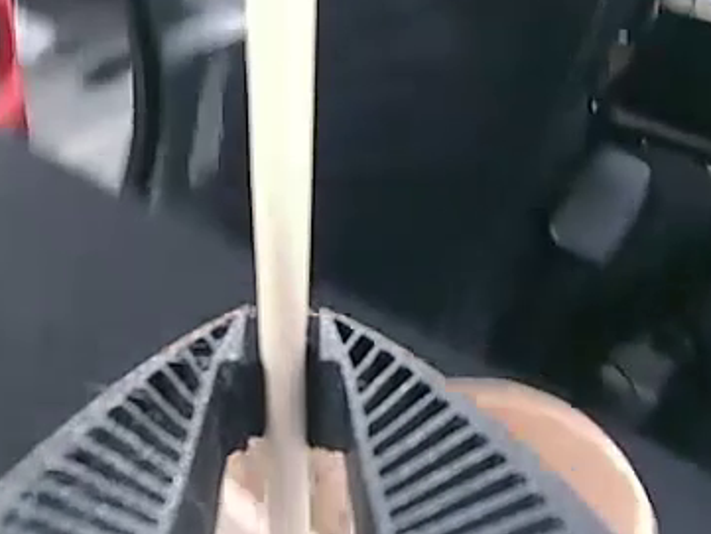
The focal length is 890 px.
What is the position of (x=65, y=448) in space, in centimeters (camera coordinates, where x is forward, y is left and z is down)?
(9.8, 3.1, 1.9)

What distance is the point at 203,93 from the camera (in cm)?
77.9

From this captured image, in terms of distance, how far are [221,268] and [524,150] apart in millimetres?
285

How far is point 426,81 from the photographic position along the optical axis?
2.285 feet

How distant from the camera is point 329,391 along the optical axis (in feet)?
0.398

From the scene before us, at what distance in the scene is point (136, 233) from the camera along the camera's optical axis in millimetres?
557

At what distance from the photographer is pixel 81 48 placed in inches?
77.00

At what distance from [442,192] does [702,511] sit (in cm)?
35.3

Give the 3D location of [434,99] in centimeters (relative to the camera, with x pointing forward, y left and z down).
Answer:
(70.5, -6.3, -13.3)

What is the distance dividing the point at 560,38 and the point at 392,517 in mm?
597

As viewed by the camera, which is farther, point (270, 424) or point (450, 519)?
point (270, 424)

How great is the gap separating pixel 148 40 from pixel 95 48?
51.19 inches

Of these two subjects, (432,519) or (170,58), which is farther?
(170,58)

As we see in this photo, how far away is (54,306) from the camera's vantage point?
1.637ft

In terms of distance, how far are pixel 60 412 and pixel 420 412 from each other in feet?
1.228

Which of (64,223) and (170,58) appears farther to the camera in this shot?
(170,58)

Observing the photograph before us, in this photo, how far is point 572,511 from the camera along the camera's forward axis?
0.300 ft

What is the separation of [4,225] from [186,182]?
0.309 m

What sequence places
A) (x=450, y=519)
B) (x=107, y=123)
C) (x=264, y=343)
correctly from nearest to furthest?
(x=450, y=519)
(x=264, y=343)
(x=107, y=123)

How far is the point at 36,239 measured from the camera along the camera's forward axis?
21.15 inches

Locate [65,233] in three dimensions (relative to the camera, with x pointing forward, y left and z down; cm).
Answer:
(54.5, 17.7, -2.0)

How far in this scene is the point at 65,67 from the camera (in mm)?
1893

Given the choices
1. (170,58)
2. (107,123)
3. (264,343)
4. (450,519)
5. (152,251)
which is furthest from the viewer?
(107,123)
